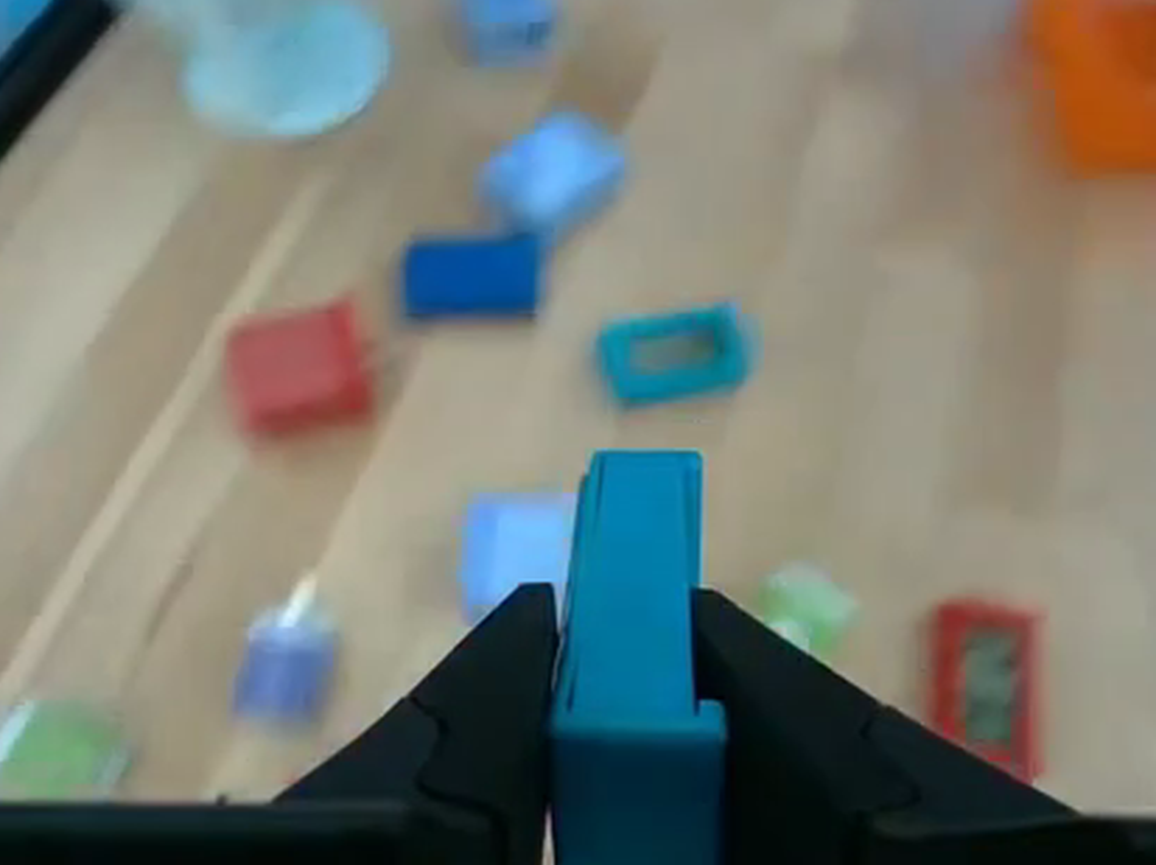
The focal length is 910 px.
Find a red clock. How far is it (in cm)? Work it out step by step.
Position in the image: (986, 667)
Endpoints: (932, 691), (1033, 689)
Apparent size = sqrt((1033 - 932)^2 + (691 - 689)^2) = 101 px
True size ≈ 3.8 cm
Depth = focal length * true size / apparent size = 910 * 3.8 / 101 = 34.2 cm
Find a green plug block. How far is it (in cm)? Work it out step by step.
Position in the image: (807, 608)
Endpoints: (767, 582), (843, 629)
Apparent size = sqrt((843 - 767)^2 + (629 - 582)^2) = 89 px
True size ≈ 3.2 cm
Depth = focal length * true size / apparent size = 910 * 3.2 / 89 = 32.7 cm
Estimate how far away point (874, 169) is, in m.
0.466
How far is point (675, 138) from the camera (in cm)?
47.1
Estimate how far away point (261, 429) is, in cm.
38.0
